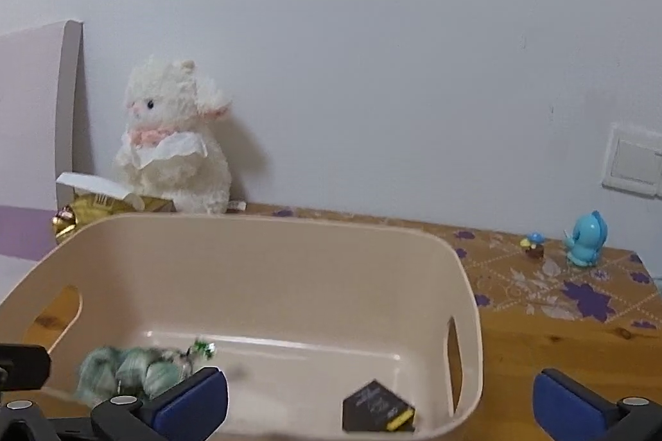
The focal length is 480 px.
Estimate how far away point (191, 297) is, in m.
0.380
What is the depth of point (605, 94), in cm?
53.5
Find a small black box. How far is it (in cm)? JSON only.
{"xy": [374, 406], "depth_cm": 30.8}
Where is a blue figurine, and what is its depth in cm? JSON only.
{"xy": [587, 238], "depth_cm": 54.7}
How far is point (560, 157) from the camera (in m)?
0.582
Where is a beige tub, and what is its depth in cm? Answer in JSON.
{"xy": [309, 311], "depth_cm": 38.3}
